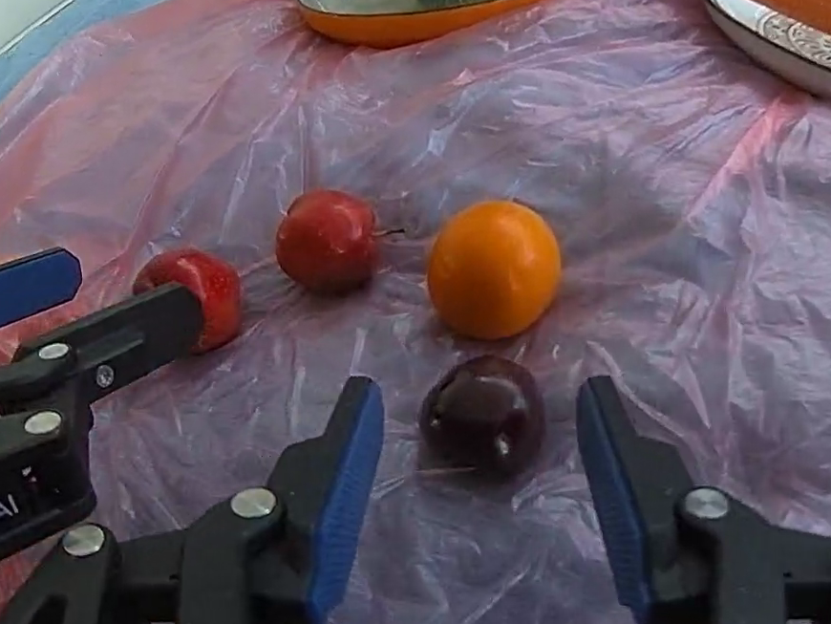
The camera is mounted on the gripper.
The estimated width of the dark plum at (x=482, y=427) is 3.0 centimeters.
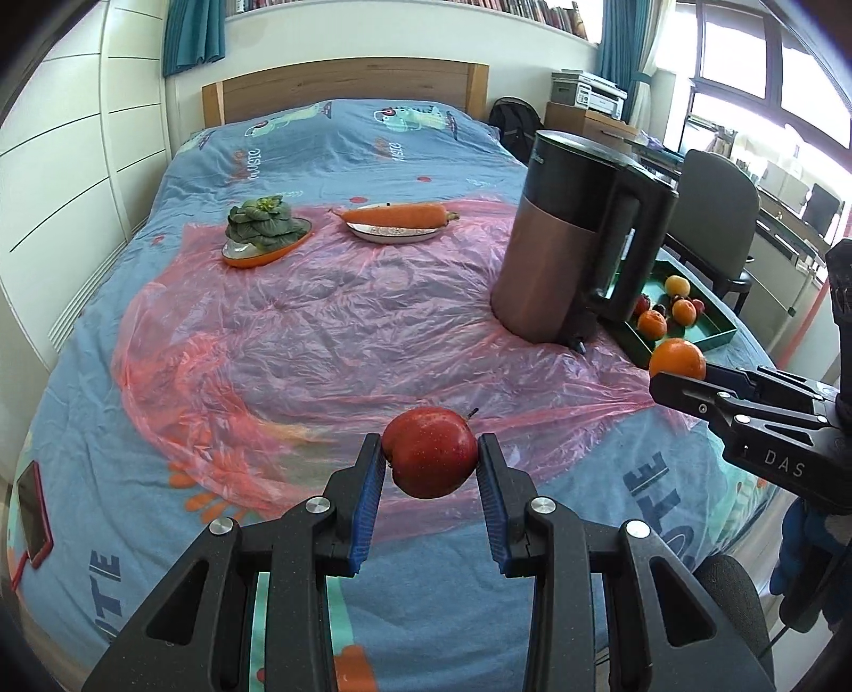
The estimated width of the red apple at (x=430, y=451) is 3.1 centimeters.
